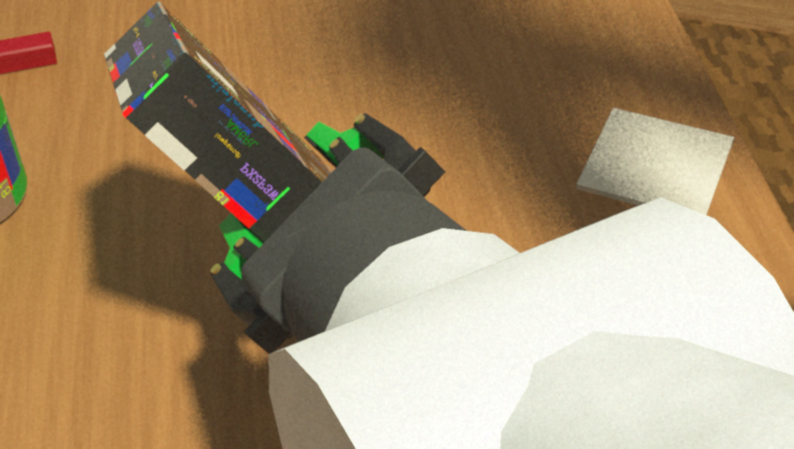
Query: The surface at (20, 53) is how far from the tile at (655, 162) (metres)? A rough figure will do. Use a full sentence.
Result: Going straight from the tile at (655, 162) to the surface at (20, 53) covers 0.40 metres.
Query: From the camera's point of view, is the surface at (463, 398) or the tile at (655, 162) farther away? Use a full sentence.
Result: Comparing the tile at (655, 162) with the surface at (463, 398), the object at greater depth is the tile at (655, 162).
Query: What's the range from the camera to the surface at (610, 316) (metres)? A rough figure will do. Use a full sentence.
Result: The camera sees the surface at (610, 316) at a depth of 0.30 metres.
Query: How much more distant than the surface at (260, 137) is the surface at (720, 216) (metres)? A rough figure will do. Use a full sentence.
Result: Taking the surface at (260, 137) as the reference, the surface at (720, 216) is farther away by 0.16 metres.
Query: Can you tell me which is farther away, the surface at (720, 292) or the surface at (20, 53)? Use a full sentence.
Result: From the camera's viewpoint, the farther of the surface at (720, 292) and the surface at (20, 53) is the surface at (20, 53).
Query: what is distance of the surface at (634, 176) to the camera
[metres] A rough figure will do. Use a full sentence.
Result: The surface at (634, 176) appears at a camera distance of 0.70 metres.
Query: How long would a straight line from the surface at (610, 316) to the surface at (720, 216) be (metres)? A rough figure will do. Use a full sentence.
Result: A straight line from the surface at (610, 316) to the surface at (720, 216) would be 0.40 metres long.
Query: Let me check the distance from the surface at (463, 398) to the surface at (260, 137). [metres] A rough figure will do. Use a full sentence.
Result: Between the surface at (463, 398) and the surface at (260, 137), the distance is 0.25 metres.
